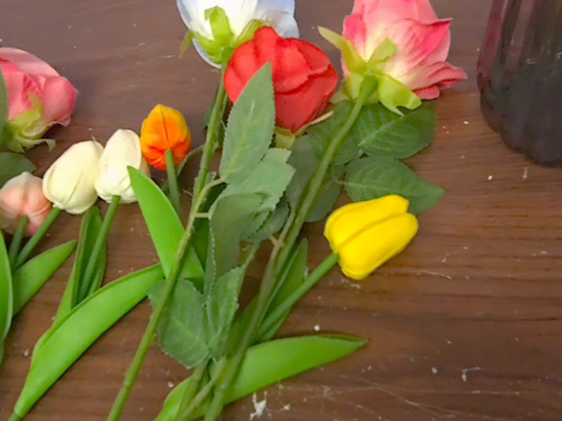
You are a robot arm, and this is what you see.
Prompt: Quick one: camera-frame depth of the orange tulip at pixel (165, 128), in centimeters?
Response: about 34.2 centimetres

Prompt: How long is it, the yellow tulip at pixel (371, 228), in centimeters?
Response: about 4.2 centimetres

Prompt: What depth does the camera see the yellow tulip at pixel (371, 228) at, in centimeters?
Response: about 25.6 centimetres

